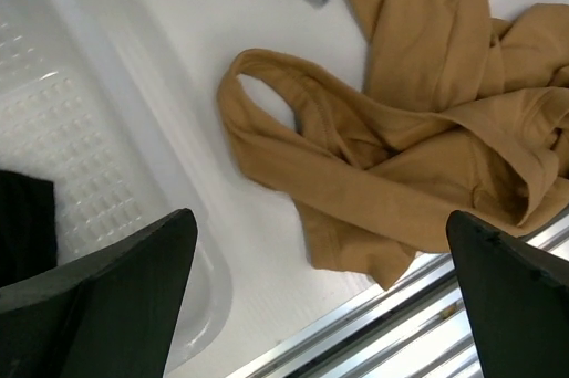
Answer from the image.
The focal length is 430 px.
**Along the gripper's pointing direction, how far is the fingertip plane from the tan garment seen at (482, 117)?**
Roughly 16.6 cm

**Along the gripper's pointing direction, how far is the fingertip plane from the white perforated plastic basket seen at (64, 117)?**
Roughly 16.3 cm

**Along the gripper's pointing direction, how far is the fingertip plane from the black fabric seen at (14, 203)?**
Roughly 8.7 cm

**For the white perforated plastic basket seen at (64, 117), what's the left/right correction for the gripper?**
Left 20.6 cm

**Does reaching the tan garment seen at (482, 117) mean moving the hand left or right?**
Right

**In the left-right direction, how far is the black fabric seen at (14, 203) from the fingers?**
Left 21.4 cm

